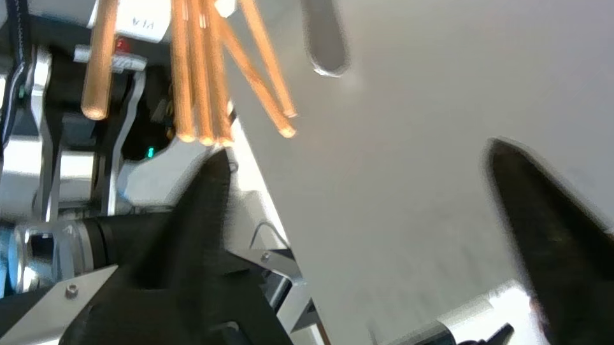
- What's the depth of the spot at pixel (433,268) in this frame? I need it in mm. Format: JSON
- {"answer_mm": 173}
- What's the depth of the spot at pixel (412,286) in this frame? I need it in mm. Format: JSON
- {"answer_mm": 186}
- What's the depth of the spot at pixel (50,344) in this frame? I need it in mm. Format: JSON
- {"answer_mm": 347}
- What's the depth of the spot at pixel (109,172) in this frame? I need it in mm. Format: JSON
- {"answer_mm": 807}
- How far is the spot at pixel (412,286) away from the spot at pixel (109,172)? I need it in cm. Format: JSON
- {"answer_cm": 75.5}
